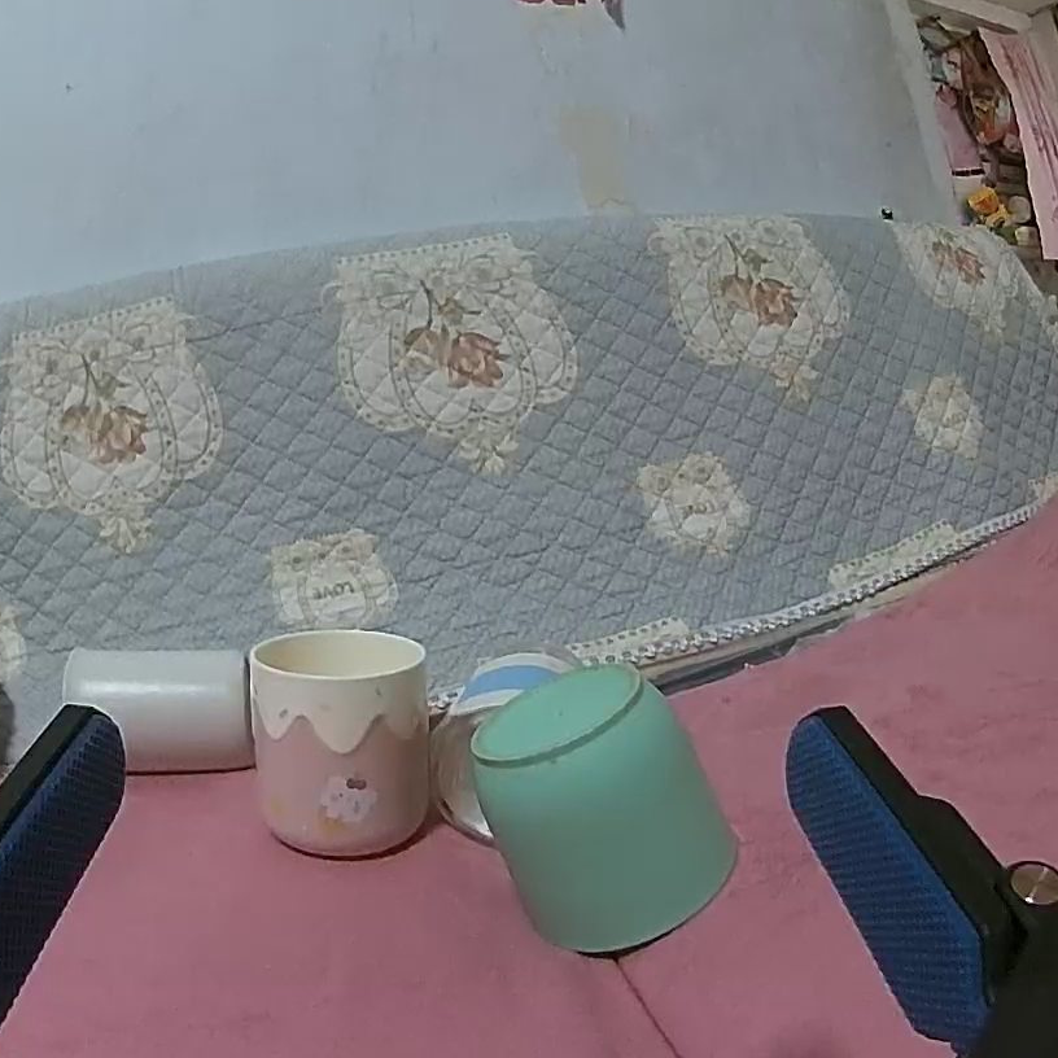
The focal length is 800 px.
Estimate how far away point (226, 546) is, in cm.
58.9
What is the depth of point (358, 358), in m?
0.629
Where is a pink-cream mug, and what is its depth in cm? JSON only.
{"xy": [339, 703], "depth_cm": 32.6}
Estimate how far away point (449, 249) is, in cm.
65.8
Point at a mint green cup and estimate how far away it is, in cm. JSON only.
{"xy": [598, 803], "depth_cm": 26.0}
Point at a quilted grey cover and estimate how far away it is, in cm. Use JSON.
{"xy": [648, 440], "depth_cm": 64.1}
